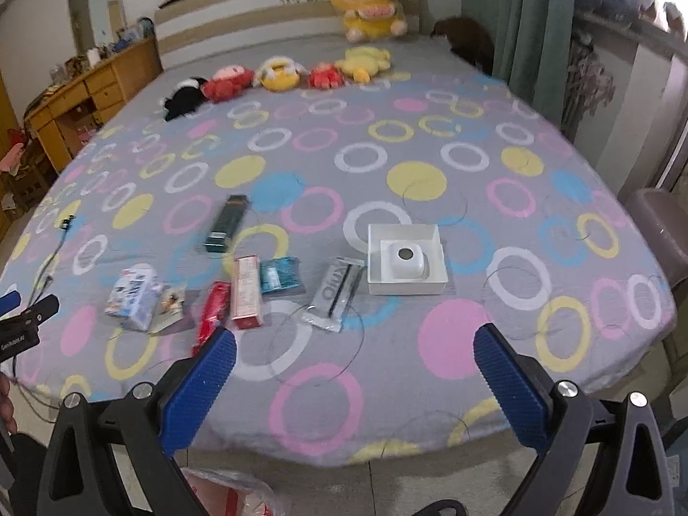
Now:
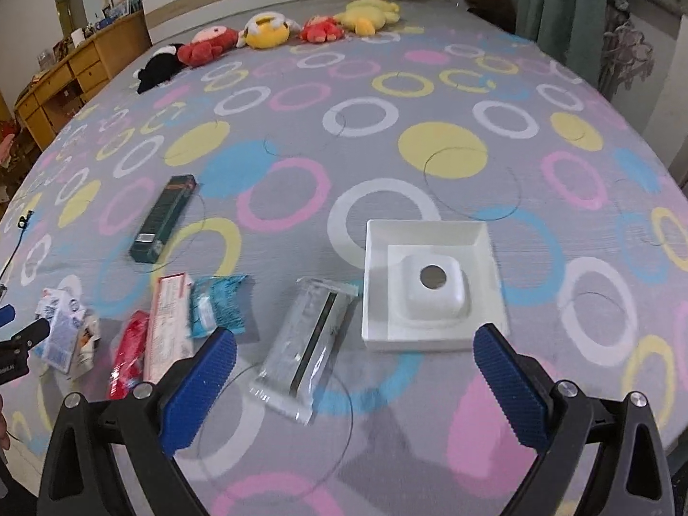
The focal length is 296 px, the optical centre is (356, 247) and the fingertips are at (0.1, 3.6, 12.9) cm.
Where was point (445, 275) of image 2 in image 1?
[412, 253]
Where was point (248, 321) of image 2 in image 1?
[299, 282]
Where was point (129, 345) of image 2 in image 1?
[214, 300]
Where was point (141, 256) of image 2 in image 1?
[214, 247]
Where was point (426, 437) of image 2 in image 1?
[406, 339]
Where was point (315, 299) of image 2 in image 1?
[340, 267]
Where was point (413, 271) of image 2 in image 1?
[395, 251]
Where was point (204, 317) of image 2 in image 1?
[272, 279]
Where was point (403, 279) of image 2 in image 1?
[389, 257]
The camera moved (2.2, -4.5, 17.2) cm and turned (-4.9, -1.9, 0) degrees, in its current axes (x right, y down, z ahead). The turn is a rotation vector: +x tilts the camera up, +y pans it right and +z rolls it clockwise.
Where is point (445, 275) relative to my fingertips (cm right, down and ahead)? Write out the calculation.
Same point in image 1: (412, 253)
Lens distortion: small
With the camera's turn undone = (412, 253) rotated by (4.9, 1.9, 0) degrees = (422, 228)
Parallax in y = 228 - 275 = -47 px
Pixels from centre = 228 - 247 = -19 px
Depth = (focal length · move down - pixels from centre · move ahead) / parallax = (296 · (-4.5) - (-19) · 17.2) / (-47) = (-1332 - (-326.8)) / (-47) = -1005.2 / (-47) = 21.4 cm
Right of the camera ≈ 6.6 cm
Down from the camera ≈ 2.1 cm
From the fingertips = (right, down, depth) - fingertips = (6.6, 2.1, 21.4) - (0.1, 3.6, 12.9) = (6.5, -1.5, 8.5) cm
Would closing now pinch that exact spot? no
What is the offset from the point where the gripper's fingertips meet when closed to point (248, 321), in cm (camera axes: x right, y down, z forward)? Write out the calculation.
Same point in image 1: (299, 282)
Lens distortion: small
With the camera's turn undone = (299, 282) rotated by (4.9, 1.9, 0) degrees = (309, 256)
Parallax in y = 256 - 321 = -65 px
Pixels from centre = 256 - 247 = 9 px
Depth = (focal length · move down - pixels from centre · move ahead) / parallax = (296 · (-4.5) - 9 · 17.2) / (-65) = (-1332 - 154.8) / (-65) = -1486.8 / (-65) = 22.9 cm
Right of the camera ≈ -9.0 cm
Down from the camera ≈ 6.2 cm
From the fingertips = (right, down, depth) - fingertips = (-9.0, 6.2, 22.9) - (0.1, 3.6, 12.9) = (-9.1, 2.6, 10.0) cm
Would closing now pinch that exact spot? no
